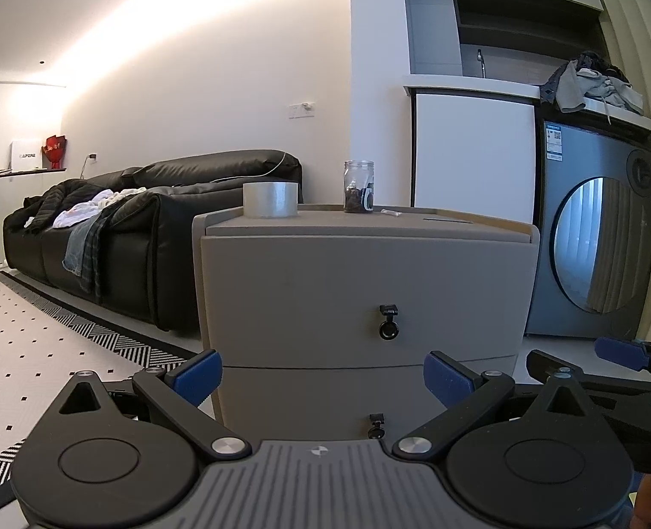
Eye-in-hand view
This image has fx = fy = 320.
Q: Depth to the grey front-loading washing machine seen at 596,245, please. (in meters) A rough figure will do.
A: around 0.85 meters
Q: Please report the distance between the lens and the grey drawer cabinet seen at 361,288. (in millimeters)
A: around 343 millimeters
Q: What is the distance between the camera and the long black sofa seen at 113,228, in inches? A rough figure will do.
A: around 38 inches
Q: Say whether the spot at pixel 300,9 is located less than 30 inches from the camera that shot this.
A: no
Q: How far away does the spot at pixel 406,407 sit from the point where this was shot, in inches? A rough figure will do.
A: around 15 inches
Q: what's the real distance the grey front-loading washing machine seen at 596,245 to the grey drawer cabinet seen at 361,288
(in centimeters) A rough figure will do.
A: around 108 centimeters
